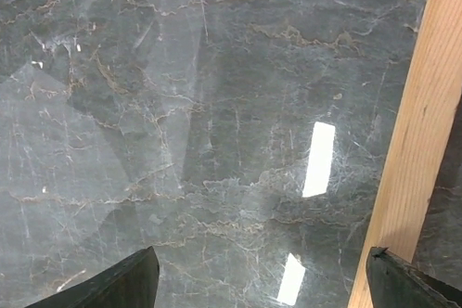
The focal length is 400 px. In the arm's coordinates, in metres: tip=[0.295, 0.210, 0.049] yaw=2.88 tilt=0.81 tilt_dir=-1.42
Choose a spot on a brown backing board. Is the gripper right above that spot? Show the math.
Brown backing board: at (455, 10)
Going straight down, the gripper lands at: (297, 234)
Offset right in the image: about 0.061 m
Offset up in the image: about 0.086 m
Image right, in the arm's axes = (cos(yaw), sin(yaw)) = (cos(2.88), sin(2.88)) = (-0.966, 0.259)
Image up, in the arm's axes = (-sin(yaw), cos(yaw)) = (-0.259, -0.966)
Move = offset right * image right + offset up * image up = 0.061 * (-0.966, 0.259) + 0.086 * (-0.259, -0.966) = (-0.081, -0.067) m
Target = tip + move = (0.295, 0.210) + (-0.081, -0.067) = (0.214, 0.143) m
Distance to move = sqrt((-0.081)^2 + (-0.067)^2) = 0.105 m
Lined up (within 0.02 m)? 0.105 >= 0.02, so no
